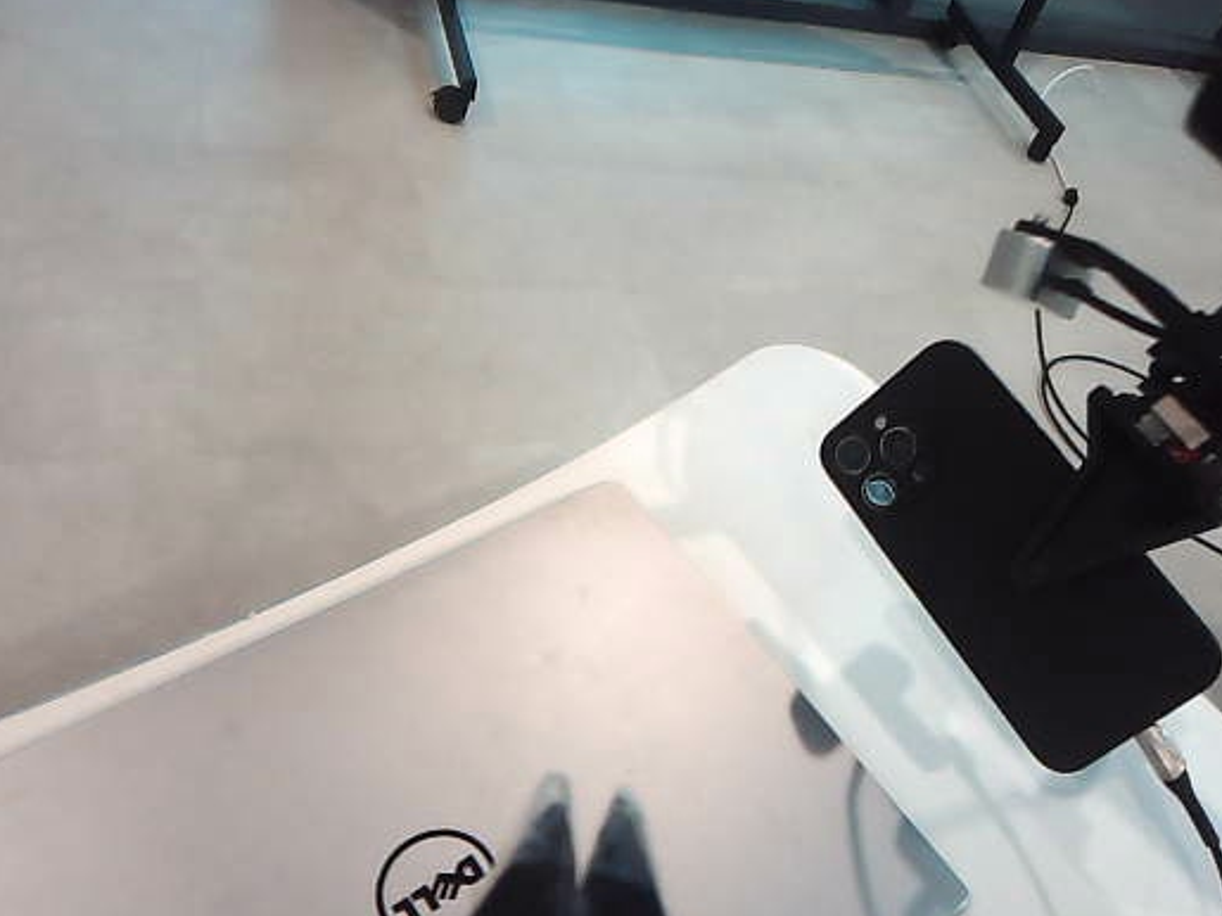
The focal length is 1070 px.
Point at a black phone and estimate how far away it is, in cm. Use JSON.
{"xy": [940, 461], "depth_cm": 45.2}
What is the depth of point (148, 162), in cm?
158.3
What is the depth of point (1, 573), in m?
1.106
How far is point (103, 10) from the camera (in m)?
1.803
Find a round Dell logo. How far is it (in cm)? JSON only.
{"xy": [435, 876], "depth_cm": 35.8}
